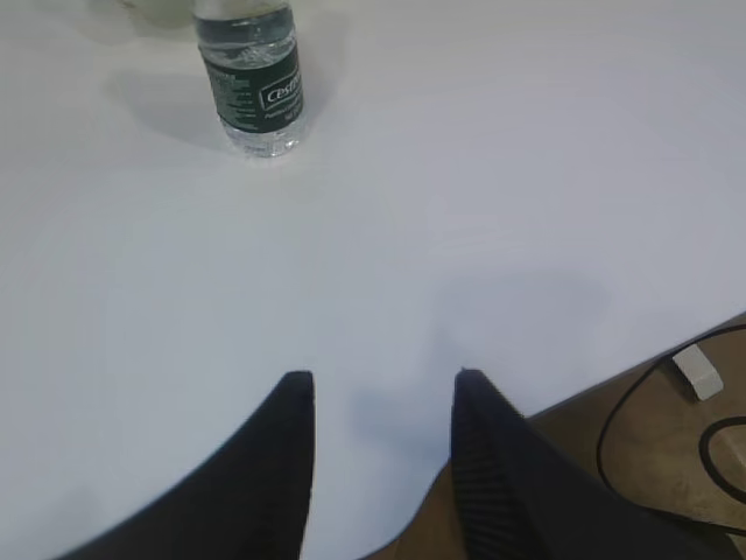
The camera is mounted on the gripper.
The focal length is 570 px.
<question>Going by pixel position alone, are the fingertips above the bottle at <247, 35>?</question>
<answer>no</answer>
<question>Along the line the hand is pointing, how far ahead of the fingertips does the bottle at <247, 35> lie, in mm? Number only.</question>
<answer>249</answer>
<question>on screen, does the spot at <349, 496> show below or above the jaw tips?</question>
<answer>below</answer>
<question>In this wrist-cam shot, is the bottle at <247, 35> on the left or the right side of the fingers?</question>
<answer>left</answer>
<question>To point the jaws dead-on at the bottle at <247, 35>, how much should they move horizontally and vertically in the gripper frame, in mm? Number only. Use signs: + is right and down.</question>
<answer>[-75, -74]</answer>
